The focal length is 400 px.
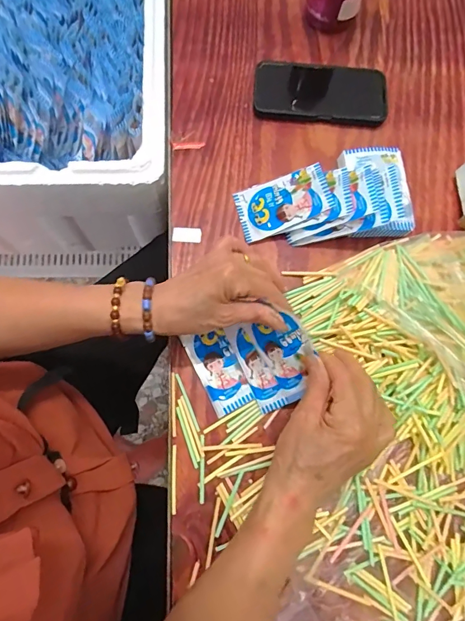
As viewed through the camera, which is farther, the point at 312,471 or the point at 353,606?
the point at 353,606

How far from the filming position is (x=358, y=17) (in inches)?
21.34

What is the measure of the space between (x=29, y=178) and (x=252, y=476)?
40.8 centimetres

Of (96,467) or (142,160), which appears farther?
(142,160)

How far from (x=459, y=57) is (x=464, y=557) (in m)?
0.61

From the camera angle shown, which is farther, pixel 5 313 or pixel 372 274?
pixel 372 274

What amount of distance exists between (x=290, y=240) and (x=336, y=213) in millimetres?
59

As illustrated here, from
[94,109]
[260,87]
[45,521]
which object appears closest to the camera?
[45,521]

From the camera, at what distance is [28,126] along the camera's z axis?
1.781 feet

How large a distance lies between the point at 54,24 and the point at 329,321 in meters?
0.55

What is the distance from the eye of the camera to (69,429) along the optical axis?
41.1 centimetres

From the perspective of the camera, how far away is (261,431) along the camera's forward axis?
15.86 inches

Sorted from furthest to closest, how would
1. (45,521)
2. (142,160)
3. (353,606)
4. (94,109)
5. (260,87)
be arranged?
1. (260,87)
2. (94,109)
3. (142,160)
4. (353,606)
5. (45,521)

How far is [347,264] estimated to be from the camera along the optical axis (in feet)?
1.45

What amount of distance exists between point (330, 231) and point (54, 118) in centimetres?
40.7

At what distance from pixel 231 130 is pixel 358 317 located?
279 mm

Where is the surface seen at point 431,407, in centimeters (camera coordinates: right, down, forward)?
(19.1, 9.3, 38.8)

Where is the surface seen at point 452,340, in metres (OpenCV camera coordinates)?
(0.216, 0.029, 0.394)

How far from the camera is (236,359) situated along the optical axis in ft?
1.36

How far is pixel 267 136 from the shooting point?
491 millimetres

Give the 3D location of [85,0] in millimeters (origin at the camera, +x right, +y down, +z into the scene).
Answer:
(-205, -433, 536)

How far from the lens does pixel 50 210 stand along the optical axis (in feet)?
1.67

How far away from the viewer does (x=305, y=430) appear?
319 mm
